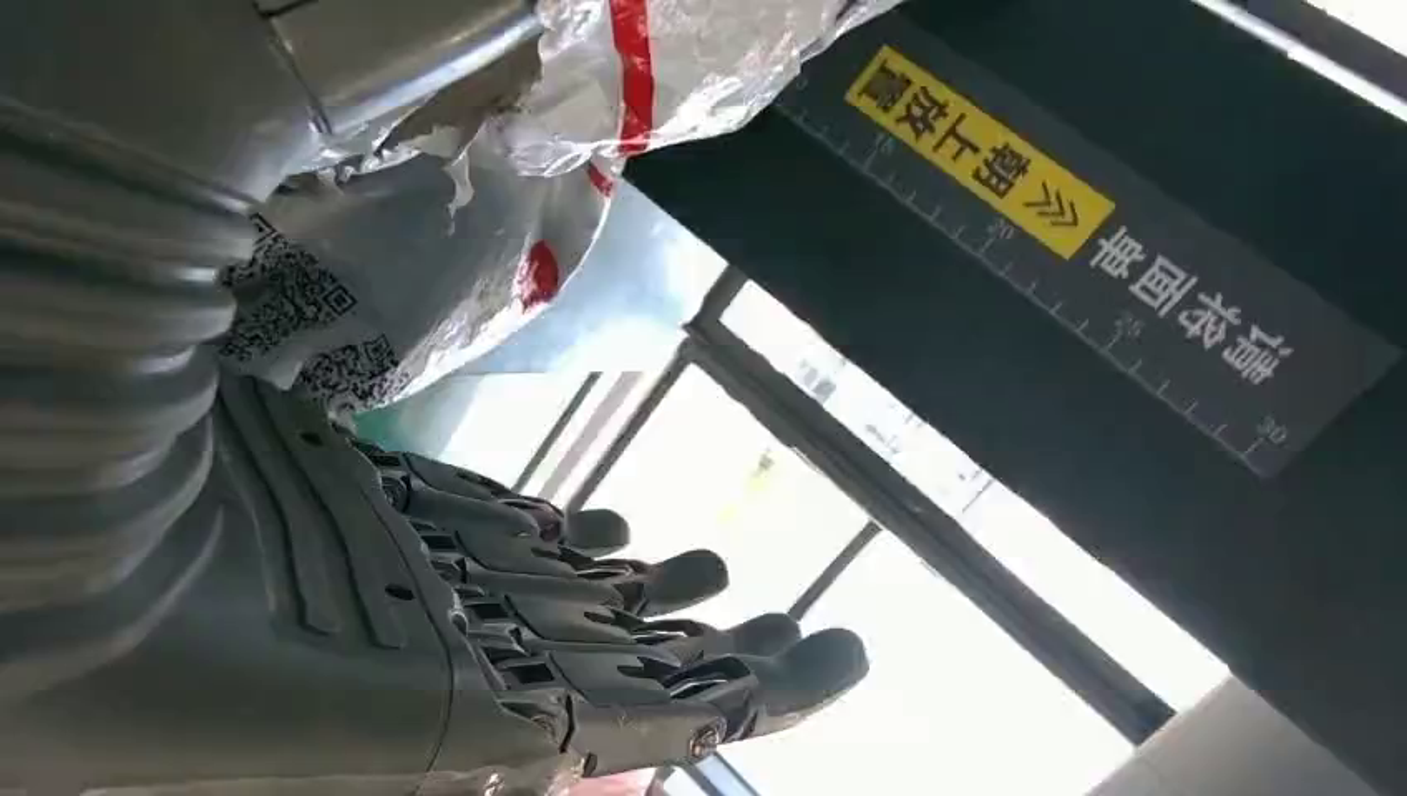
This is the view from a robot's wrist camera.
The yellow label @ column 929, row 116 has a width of 1.9 centimetres.
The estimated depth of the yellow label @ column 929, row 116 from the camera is 20.4 centimetres.
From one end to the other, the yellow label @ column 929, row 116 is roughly 7.9 centimetres.
